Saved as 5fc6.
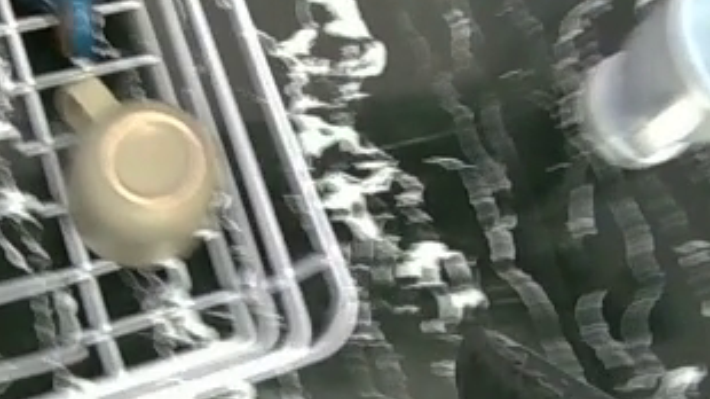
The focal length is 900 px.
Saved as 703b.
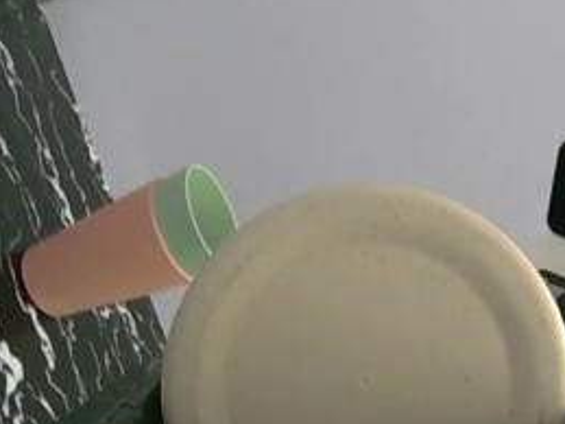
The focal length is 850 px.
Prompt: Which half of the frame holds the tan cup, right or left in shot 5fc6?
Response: left

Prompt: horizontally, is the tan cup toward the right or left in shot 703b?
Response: left

